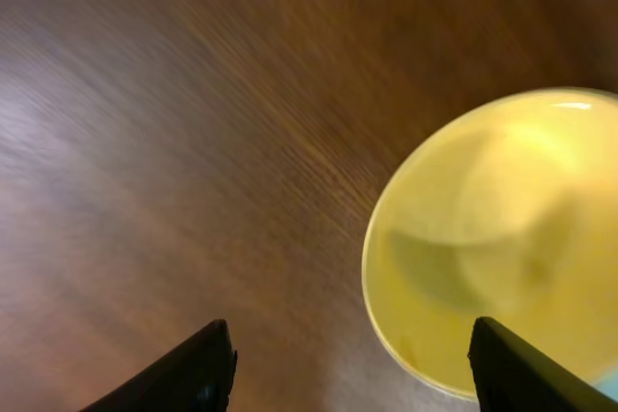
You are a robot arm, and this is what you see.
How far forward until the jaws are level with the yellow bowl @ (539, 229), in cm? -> About 8 centimetres.
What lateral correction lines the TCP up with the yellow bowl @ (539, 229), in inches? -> Roughly 3 inches right.
